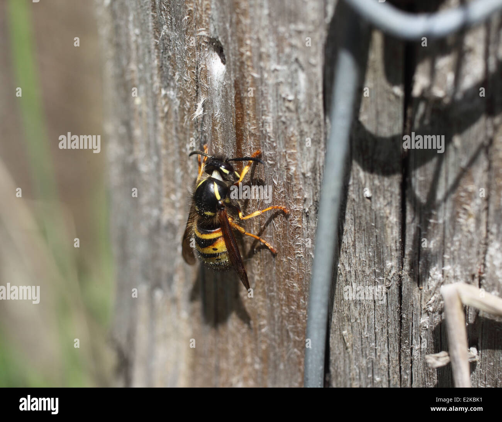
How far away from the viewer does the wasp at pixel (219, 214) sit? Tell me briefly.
Close to 80 millimetres.
